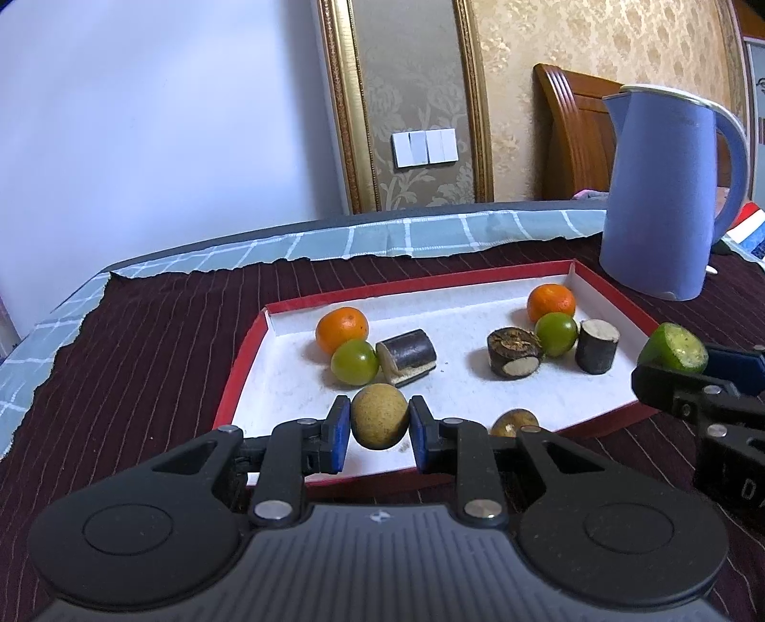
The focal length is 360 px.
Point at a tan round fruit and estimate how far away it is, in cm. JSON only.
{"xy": [378, 406], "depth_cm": 14.1}
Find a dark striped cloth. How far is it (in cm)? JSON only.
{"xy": [139, 383], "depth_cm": 29.6}
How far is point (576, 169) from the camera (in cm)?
88.2
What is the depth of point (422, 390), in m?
0.250
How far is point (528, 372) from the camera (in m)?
0.239
